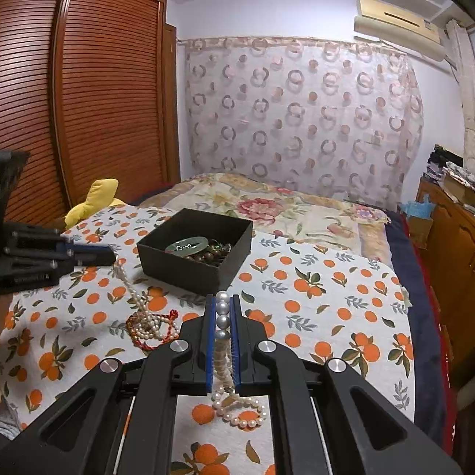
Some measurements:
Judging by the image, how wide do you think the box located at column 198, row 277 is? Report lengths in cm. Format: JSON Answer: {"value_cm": 15.1}
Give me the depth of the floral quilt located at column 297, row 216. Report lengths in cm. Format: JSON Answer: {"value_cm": 111.7}
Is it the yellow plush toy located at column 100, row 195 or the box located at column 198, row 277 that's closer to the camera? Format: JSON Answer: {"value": "box"}
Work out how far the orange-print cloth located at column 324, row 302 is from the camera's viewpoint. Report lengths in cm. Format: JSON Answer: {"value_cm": 27.6}
